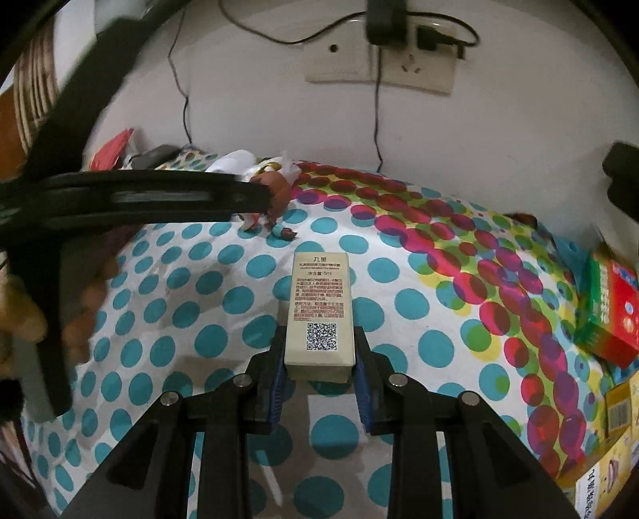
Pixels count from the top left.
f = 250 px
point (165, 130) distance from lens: 0.43 meters
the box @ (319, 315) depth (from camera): 0.11 meters
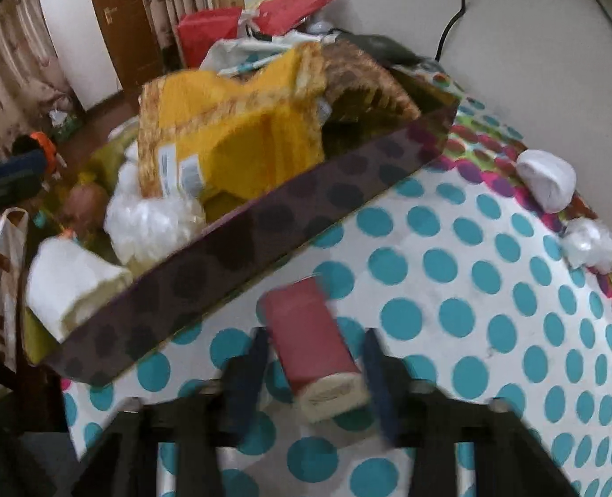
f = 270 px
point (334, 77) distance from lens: 0.16 meters
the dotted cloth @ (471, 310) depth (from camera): 0.14 meters
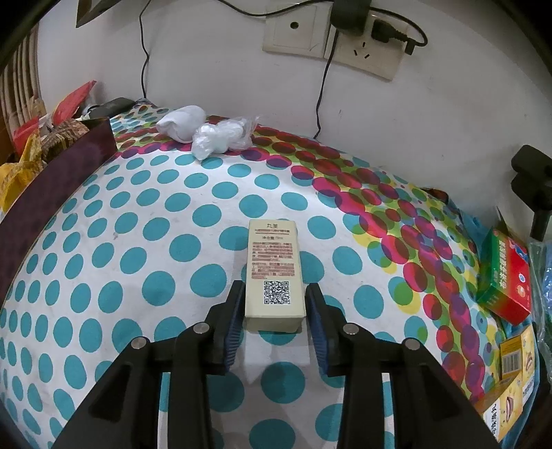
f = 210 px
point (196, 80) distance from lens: 0.28 meters
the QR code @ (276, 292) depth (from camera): 0.10 meters
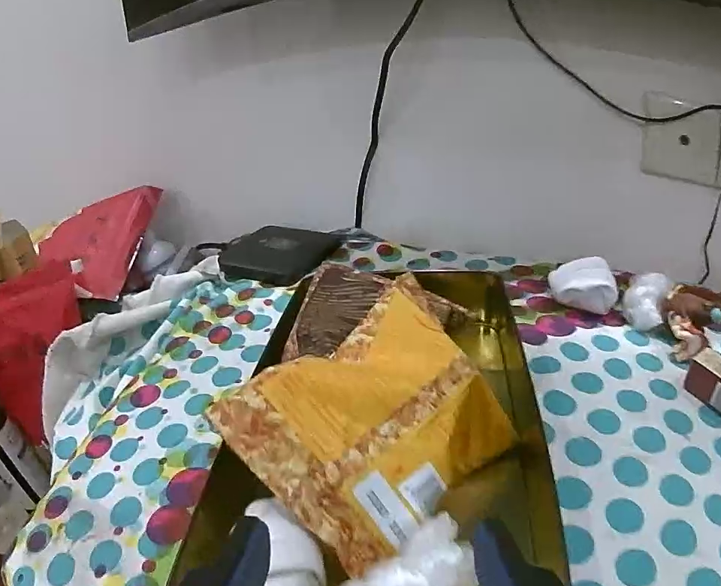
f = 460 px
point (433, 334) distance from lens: 0.23 meters
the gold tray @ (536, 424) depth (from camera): 0.21 meters
